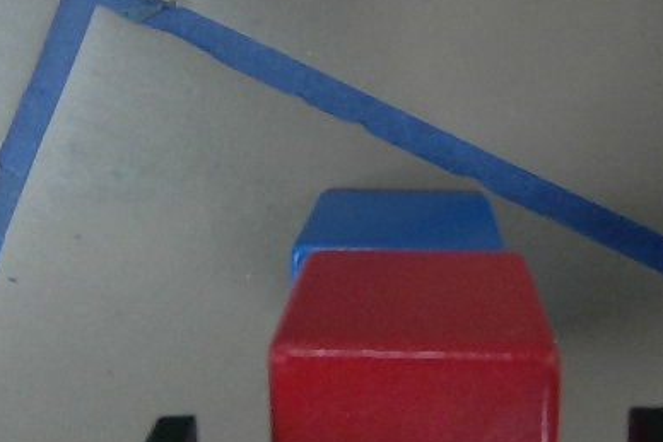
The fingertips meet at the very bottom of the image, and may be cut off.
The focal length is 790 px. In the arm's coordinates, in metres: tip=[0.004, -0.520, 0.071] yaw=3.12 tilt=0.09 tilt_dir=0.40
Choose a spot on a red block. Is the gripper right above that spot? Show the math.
Red block: pixel (417, 366)
Going straight down, the gripper lands at: (408, 437)
Offset right in the picture ≈ 0.001 m
Offset up in the picture ≈ 0.027 m
Picture right, in the arm's axes = (cos(yaw), sin(yaw)) = (cos(3.12), sin(3.12)) = (-1.000, 0.022)
Picture up, in the arm's axes = (-sin(yaw), cos(yaw)) = (-0.022, -1.000)
Move = offset right · picture right + offset up · picture up = 0.001 · (-1.000, 0.022) + 0.027 · (-0.022, -1.000) = (-0.002, -0.027) m
Goal = tip + move = (0.004, -0.520) + (-0.002, -0.027) = (0.002, -0.547) m
Length of the move = √((-0.002)² + (-0.027)²) = 0.027 m
Lined up (within 0.02 m)? 0.027 ≥ 0.02, so no
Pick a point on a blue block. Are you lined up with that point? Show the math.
Blue block: pixel (352, 219)
Going straight down, the gripper lands at: (408, 437)
Offset right in the picture ≈ -0.015 m
Offset up in the picture ≈ 0.036 m
Picture right, in the arm's axes = (cos(yaw), sin(yaw)) = (cos(3.12), sin(3.12)) = (-1.000, 0.022)
Picture up, in the arm's axes = (-sin(yaw), cos(yaw)) = (-0.022, -1.000)
Move = offset right · picture right + offset up · picture up = -0.015 · (-1.000, 0.022) + 0.036 · (-0.022, -1.000) = (0.014, -0.036) m
Goal = tip + move = (0.004, -0.520) + (0.014, -0.036) = (0.018, -0.556) m
Length of the move = √(0.014² + (-0.036)²) = 0.039 m
Lined up (within 0.02 m)? 0.039 ≥ 0.02, so no
